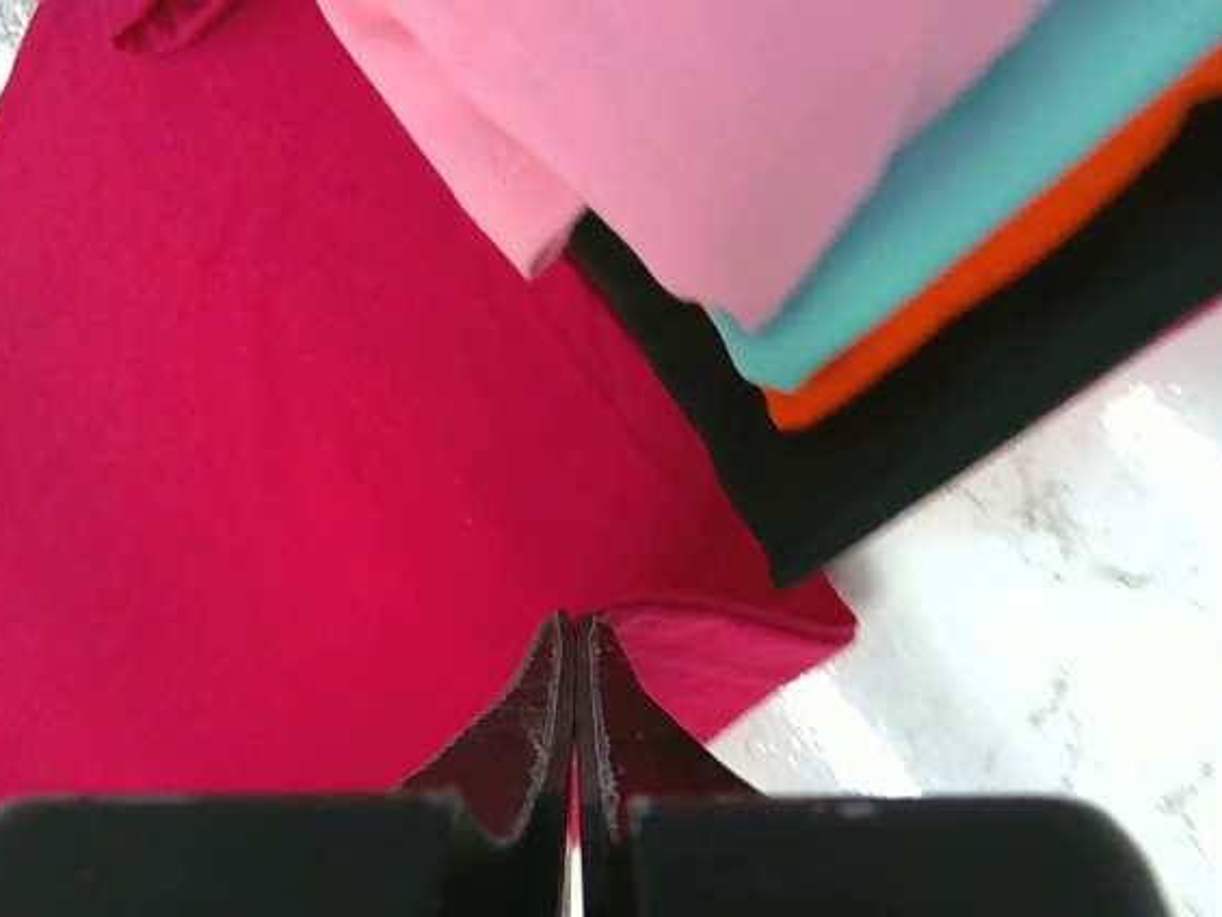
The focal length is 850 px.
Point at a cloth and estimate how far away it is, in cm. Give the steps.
Position in the image: (1095, 59)
Endpoints: (941, 114), (1020, 209)
Apparent size = sqrt((1020 - 941)^2 + (209 - 114)^2) = 124 px
Real size ≈ 1.9 cm
Depth = focal length * real size / apparent size = 850 * 1.9 / 124 = 13.0 cm
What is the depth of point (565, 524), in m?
0.25
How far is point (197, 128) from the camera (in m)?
0.28
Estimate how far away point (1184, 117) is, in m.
0.14
